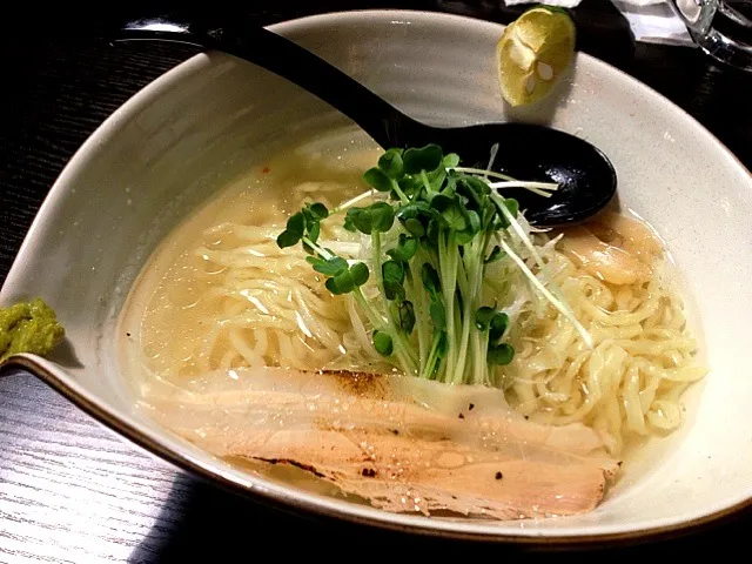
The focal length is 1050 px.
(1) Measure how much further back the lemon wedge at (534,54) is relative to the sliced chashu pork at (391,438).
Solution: 46 mm
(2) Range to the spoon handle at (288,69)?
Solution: 297 mm
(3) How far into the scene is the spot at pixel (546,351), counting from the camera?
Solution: 276 mm
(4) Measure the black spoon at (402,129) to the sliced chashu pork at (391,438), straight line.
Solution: 100 mm
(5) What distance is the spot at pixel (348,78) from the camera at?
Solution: 304 mm
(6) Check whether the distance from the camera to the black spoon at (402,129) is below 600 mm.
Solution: yes
